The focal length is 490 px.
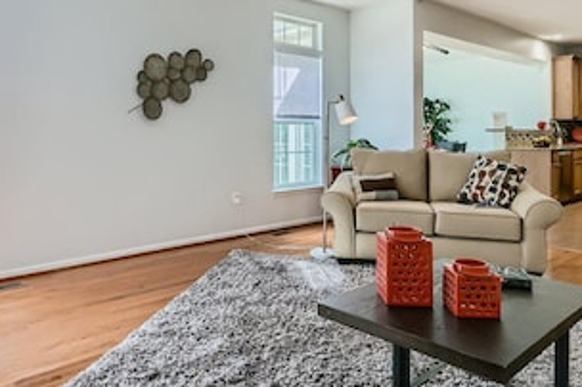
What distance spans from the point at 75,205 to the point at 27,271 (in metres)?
0.59

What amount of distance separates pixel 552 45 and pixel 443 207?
6.18m

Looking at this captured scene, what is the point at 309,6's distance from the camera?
5.52 meters

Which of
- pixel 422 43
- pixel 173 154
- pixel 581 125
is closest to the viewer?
pixel 173 154

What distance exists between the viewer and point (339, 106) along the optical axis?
504cm

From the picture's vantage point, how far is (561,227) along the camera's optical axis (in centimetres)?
597

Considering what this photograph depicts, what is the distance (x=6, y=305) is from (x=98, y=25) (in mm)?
2216

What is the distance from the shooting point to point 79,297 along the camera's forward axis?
10.5ft

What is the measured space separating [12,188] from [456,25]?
528cm

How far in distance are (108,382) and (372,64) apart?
4.77 m

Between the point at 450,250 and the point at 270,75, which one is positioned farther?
the point at 270,75

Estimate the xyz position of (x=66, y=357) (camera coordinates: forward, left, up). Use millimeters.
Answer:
(2411, 1114, -786)

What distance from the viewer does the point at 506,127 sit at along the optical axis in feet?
26.5

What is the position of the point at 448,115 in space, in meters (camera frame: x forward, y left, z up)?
(9.34, -2.84, 1.49)

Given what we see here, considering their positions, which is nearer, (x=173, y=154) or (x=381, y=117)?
(x=173, y=154)

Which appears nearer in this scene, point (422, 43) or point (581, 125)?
point (422, 43)

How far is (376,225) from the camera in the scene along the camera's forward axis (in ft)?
13.3

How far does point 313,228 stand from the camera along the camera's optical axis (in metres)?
5.55

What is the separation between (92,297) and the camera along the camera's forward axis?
322cm

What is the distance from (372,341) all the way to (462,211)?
168 centimetres

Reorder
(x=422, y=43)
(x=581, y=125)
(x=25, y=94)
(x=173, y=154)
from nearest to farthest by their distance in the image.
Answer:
(x=25, y=94) < (x=173, y=154) < (x=422, y=43) < (x=581, y=125)

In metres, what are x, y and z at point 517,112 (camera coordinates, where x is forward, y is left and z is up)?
(8.74, -3.77, 1.45)

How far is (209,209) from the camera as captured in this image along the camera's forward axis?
4.85 meters
